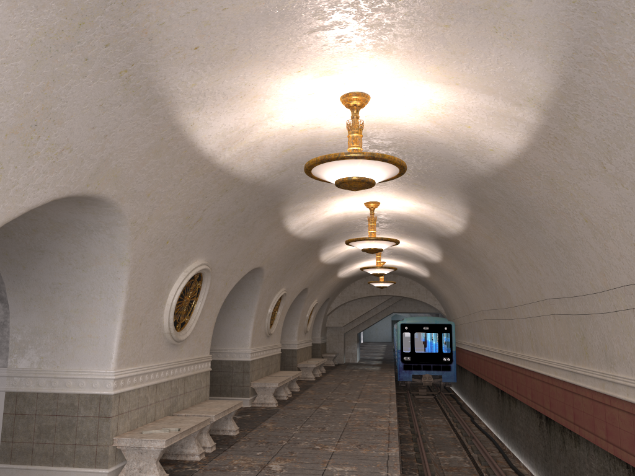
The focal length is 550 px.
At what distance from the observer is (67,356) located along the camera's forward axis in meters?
6.20

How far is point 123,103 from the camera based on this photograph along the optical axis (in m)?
4.19

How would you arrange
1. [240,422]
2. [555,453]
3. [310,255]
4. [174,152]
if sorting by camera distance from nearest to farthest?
[174,152] < [555,453] < [240,422] < [310,255]

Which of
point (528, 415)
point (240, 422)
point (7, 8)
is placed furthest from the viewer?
point (528, 415)

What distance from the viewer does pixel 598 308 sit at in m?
6.45

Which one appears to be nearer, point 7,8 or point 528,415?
point 7,8

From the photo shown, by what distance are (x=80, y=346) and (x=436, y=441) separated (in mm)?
10419

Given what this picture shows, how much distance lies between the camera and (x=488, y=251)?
33.0 feet

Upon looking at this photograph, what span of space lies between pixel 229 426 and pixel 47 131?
20.6ft

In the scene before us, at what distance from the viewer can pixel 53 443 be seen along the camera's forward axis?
6.05m

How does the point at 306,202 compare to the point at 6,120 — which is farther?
the point at 306,202

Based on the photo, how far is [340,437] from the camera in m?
8.70

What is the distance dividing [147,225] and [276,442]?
4.16 meters

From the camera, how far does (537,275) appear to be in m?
8.30

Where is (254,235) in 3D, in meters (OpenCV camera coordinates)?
(-1.04, -0.05, 9.07)

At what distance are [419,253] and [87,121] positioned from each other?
491 inches

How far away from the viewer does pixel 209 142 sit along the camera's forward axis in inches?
218

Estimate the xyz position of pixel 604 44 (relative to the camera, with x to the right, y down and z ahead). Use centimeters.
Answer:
(180, -121, 344)

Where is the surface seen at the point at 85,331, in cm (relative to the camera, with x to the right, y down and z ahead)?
(-262, 106, 619)

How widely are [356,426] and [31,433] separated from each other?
17.7 ft

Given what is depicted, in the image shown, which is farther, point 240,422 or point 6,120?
point 240,422

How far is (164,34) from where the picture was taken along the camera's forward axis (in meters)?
3.78

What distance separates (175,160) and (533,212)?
4307mm
